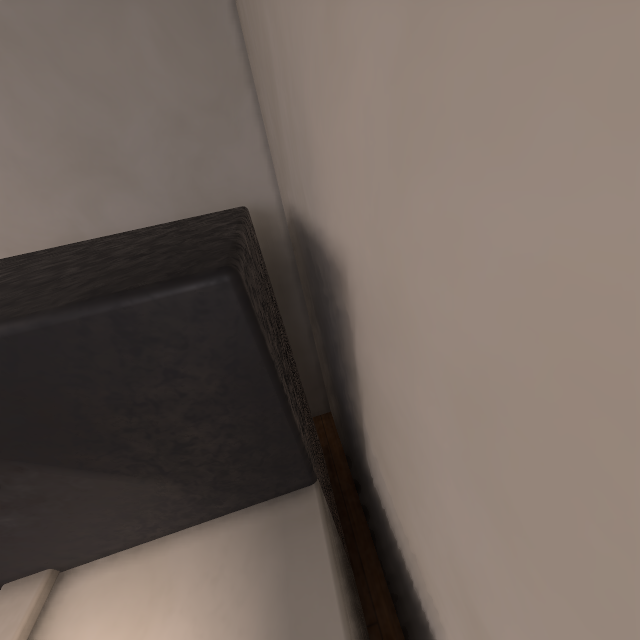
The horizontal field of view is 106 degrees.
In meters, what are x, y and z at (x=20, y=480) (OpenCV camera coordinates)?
(-0.574, 0.308, 0.463)

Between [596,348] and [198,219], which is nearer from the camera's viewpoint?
[596,348]

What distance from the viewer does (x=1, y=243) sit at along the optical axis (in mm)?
1152

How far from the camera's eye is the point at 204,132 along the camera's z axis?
1.117 metres

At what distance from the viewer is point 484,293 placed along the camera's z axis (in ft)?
0.458

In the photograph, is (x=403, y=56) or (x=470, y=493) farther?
(x=470, y=493)

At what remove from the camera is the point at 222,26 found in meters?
0.968

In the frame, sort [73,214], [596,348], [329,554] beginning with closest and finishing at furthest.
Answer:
1. [596,348]
2. [329,554]
3. [73,214]

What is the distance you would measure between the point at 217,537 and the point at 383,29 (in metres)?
0.995

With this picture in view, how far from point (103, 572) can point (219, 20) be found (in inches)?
74.59

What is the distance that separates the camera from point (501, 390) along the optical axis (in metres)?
0.147

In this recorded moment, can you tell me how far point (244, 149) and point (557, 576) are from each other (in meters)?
1.520

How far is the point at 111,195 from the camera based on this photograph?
3.790ft

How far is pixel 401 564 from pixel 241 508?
486mm

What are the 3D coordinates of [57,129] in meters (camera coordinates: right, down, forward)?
(-1.093, -0.793, 1.007)

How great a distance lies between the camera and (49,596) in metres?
0.623

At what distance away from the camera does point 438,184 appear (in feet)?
0.498

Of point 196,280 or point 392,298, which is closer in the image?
point 392,298

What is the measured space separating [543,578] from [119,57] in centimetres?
170.8

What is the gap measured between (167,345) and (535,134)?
0.458 metres

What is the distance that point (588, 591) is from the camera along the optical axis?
126mm

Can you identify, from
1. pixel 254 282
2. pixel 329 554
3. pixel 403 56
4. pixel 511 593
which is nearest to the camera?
pixel 403 56

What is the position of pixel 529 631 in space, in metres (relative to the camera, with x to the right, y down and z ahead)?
(0.160, 0.238, 0.185)
